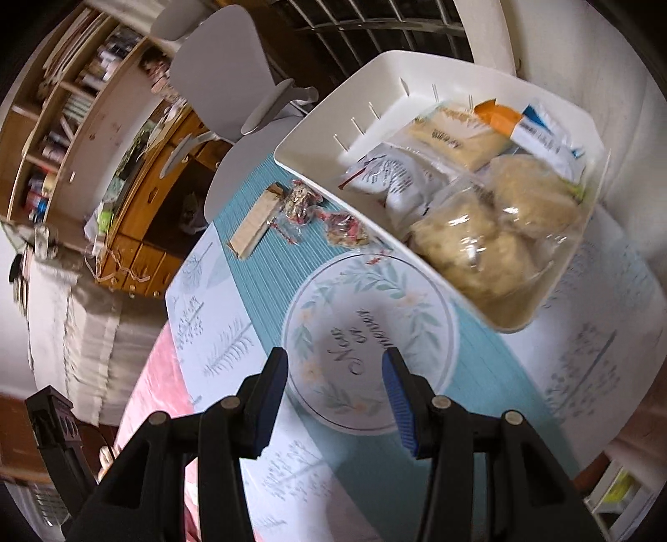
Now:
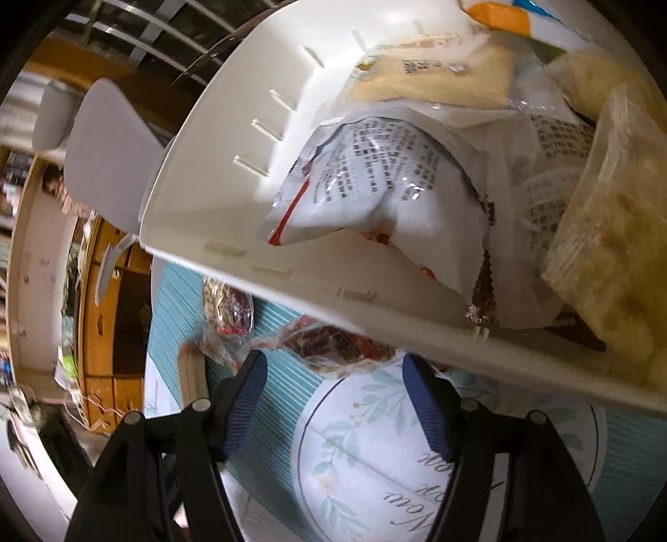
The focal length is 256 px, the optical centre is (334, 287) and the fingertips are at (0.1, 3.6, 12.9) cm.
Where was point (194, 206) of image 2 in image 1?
[305, 152]
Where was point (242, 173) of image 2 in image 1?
[335, 144]
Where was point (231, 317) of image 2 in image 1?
[300, 213]
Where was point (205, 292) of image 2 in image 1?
[291, 196]
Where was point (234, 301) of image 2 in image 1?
[306, 205]
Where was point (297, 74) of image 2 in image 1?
[390, 95]
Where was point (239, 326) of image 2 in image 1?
[302, 219]
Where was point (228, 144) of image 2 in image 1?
[334, 126]
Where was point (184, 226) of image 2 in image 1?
[296, 161]
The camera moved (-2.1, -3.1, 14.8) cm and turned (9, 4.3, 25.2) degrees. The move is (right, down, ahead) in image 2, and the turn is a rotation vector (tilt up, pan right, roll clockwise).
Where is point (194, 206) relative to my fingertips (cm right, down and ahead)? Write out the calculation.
Match in image 1: (305, 152)
Lens distortion: too large to triangulate
Depth ≈ 15.5 cm
Right of the camera ≈ -9.9 cm
Down from the camera ≈ -5.7 cm
Offset = (right, down, depth) − fingertips = (-9.9, -5.7, 15.5) − (0.1, 3.6, 12.9) = (-10.0, -9.3, 2.6) cm
Between the fingers? no
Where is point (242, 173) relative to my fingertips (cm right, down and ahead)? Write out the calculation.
Match in image 1: (335, 144)
Lens distortion: too large to triangulate
Depth ≈ 17.9 cm
Right of the camera ≈ -7.3 cm
Down from the camera ≈ -9.0 cm
Offset = (right, down, depth) − fingertips = (-7.3, -9.0, 17.9) − (0.1, 3.6, 12.9) = (-7.4, -12.6, 5.0) cm
Between the fingers? no
